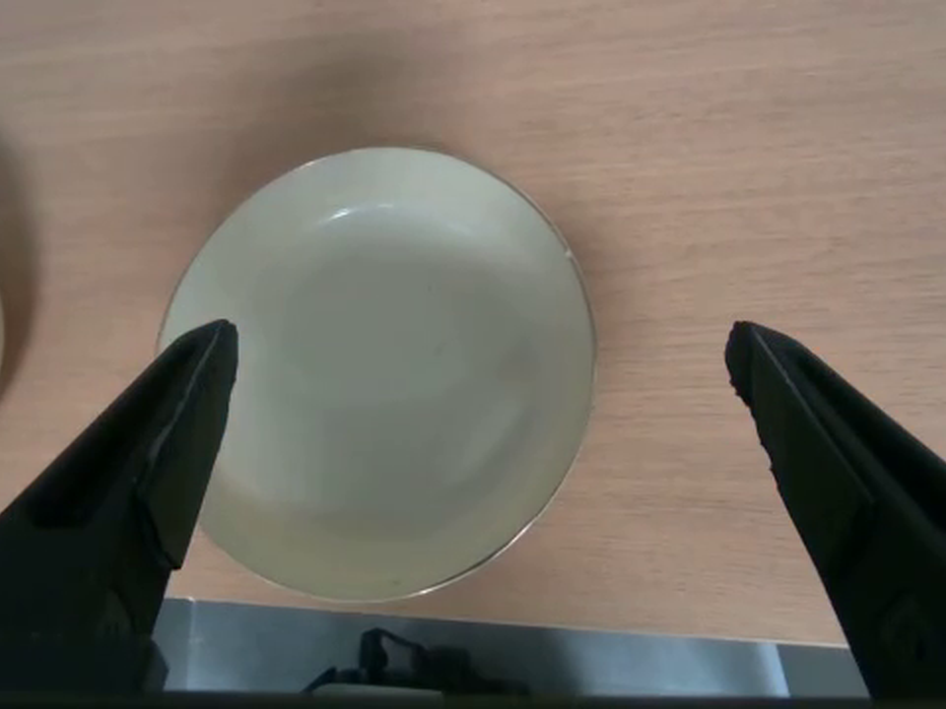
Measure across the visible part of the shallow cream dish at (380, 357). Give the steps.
Actual size ≈ 15.7 cm
Edges: (333, 154), (435, 589)
Size in pixels = √((435 - 333)² + (589 - 154)²) = 447 px
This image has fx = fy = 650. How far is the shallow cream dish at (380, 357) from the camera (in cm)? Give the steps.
Distance from the camera = focal length × actual size / size in pixels = 650 × 15.7 / 447 = 22.8 cm
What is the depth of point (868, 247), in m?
0.208
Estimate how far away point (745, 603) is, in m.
0.187
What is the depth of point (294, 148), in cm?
26.6
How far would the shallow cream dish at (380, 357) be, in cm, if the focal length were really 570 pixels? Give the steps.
Distance from the camera = focal length × actual size / size in pixels = 570 × 15.7 / 447 = 20.0 cm
